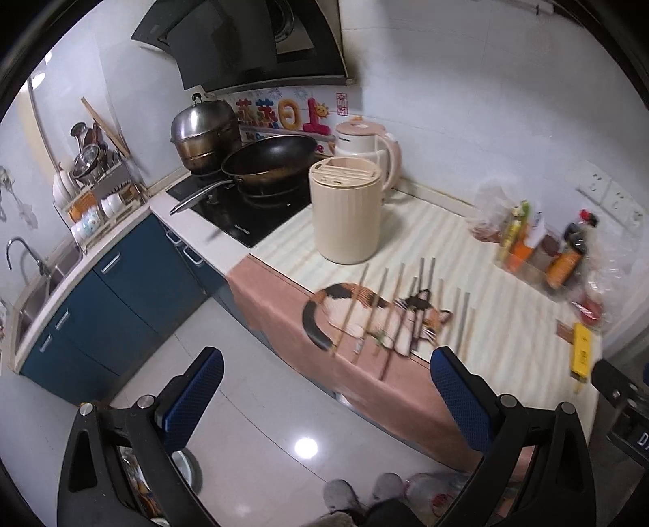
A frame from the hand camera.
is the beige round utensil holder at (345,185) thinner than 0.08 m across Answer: No
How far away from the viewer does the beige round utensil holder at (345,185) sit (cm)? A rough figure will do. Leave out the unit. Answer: 42
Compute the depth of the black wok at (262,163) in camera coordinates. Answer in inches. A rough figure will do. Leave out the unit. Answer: 32
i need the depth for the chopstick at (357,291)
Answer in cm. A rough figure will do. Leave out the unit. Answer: 52
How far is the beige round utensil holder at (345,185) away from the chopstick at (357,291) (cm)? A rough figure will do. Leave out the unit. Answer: 22
